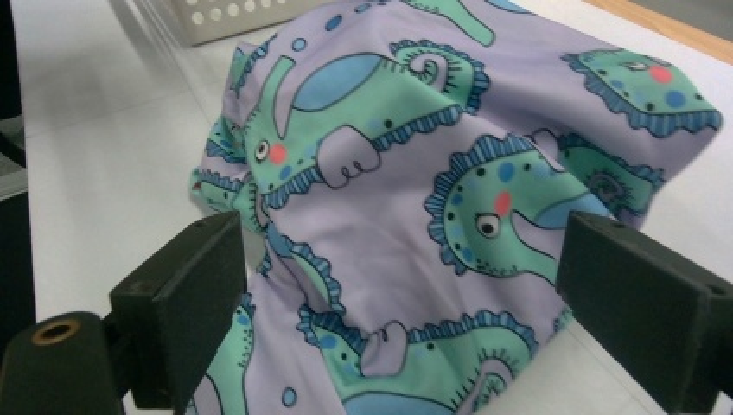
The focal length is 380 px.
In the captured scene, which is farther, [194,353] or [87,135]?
[87,135]

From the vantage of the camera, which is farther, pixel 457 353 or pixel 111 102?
pixel 111 102

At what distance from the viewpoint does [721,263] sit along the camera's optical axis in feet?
0.628

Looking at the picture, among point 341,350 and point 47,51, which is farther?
point 47,51

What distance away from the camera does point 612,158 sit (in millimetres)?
141

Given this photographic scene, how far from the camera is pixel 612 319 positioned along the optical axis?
0.075 m

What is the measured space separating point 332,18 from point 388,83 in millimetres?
49

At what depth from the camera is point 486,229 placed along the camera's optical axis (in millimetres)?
128

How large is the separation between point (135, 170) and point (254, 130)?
11.4cm

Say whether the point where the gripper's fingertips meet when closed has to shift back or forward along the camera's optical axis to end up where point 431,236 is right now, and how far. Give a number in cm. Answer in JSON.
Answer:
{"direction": "forward", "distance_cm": 2.3}

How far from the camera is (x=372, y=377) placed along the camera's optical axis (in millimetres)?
133

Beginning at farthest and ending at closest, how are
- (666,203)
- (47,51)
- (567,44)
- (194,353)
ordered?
(47,51) → (666,203) → (567,44) → (194,353)

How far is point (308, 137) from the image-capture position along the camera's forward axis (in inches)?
5.58

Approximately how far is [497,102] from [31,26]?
416 mm

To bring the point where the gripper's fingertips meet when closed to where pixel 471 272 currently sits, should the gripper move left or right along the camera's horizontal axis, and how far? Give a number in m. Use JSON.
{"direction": "right", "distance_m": 0.029}

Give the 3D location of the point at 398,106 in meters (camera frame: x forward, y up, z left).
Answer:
(0.126, 0.034, -0.011)

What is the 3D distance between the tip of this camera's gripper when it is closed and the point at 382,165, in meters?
0.031

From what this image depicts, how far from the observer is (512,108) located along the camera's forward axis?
13.5 cm

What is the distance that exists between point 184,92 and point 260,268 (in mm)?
176

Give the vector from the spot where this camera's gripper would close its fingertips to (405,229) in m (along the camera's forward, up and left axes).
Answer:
(0.026, -0.002, -0.006)

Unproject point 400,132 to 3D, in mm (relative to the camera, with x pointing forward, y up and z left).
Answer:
(129, 26, -12)

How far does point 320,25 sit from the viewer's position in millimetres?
154

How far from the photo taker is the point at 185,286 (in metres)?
0.065

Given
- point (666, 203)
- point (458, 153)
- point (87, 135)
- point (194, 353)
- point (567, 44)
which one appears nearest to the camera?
point (194, 353)

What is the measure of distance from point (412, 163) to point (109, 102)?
0.247 meters

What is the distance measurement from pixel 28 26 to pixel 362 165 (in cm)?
38.6

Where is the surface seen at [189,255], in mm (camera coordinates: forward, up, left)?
(69, -9, 32)
